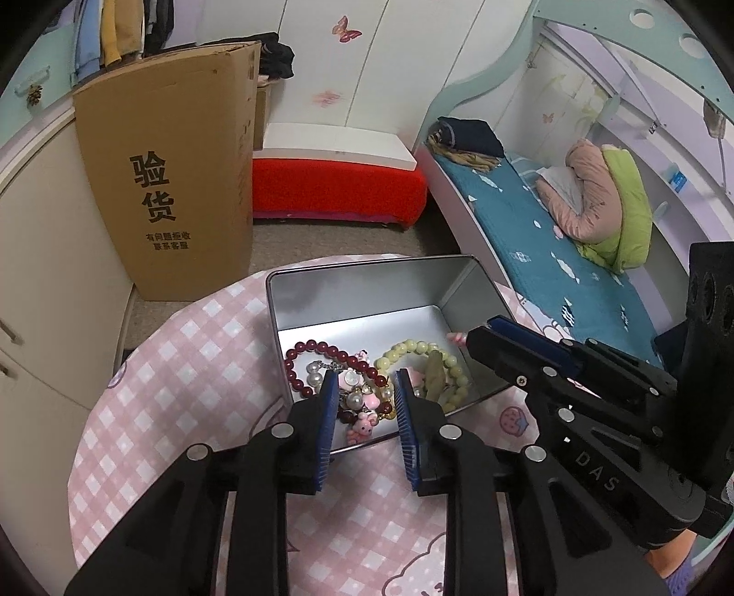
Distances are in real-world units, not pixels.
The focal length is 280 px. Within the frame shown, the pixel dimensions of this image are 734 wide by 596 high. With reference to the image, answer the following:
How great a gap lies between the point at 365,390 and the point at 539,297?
0.787m

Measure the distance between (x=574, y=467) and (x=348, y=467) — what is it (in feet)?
0.432

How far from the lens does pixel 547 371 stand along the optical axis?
0.337 ft

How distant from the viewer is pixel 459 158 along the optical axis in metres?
1.103

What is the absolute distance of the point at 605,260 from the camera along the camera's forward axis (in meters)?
1.044

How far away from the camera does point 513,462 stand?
0.221 ft

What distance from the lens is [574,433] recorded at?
0.070m

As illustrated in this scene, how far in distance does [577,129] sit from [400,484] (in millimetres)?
2122

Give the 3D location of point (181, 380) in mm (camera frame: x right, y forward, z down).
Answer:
(-126, 156, 49)

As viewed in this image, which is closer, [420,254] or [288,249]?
[288,249]

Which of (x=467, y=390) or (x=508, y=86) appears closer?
(x=467, y=390)

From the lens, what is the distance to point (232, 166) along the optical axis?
0.572 metres

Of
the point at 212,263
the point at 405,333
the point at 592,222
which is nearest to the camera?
the point at 405,333

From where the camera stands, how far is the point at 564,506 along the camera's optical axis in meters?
0.047

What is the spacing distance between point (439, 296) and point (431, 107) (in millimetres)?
1333

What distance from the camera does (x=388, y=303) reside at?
0.212 metres

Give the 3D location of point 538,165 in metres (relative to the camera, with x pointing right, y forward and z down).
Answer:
(1.035, 1.348, -0.865)
